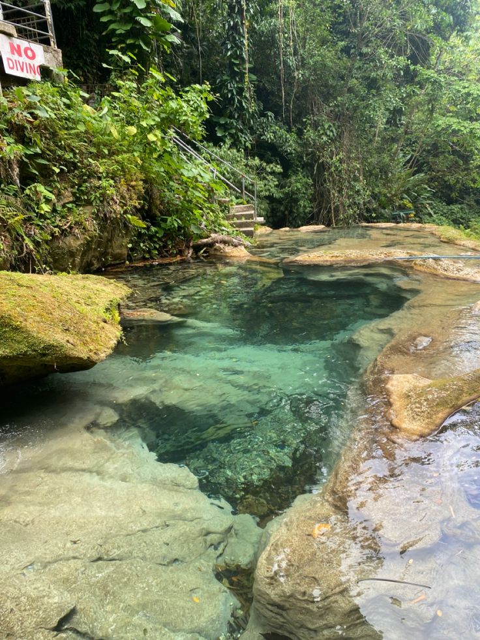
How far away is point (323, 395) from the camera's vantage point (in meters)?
3.46

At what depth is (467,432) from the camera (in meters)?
2.78

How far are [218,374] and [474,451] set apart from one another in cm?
208

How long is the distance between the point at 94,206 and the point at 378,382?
4.28 meters

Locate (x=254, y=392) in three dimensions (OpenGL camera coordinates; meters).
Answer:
(0.13, -0.62, -3.52)

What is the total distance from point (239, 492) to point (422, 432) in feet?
4.19

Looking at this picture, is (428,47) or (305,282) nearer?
(305,282)

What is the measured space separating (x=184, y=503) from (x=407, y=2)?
17925mm

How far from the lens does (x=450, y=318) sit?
471cm

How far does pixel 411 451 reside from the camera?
2.59 meters

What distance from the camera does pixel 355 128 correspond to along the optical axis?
15.1 metres

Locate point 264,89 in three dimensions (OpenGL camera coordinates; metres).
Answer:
(0.93, 8.74, -15.62)

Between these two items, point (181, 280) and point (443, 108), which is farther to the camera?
point (443, 108)

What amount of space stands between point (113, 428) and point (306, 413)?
1.44m

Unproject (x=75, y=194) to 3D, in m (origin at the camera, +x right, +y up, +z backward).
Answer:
(-2.17, 1.65, -5.45)

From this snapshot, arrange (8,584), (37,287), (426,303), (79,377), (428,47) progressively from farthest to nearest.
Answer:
(428,47) > (426,303) > (79,377) > (37,287) > (8,584)

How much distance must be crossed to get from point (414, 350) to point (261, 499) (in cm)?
235

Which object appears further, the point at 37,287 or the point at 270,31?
the point at 270,31

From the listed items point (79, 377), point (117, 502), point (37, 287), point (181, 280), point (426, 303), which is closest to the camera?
point (117, 502)

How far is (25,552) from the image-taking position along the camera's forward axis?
1.76m

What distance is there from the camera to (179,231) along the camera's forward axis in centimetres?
763

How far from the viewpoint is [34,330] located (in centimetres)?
243

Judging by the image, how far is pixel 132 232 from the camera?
21.3ft
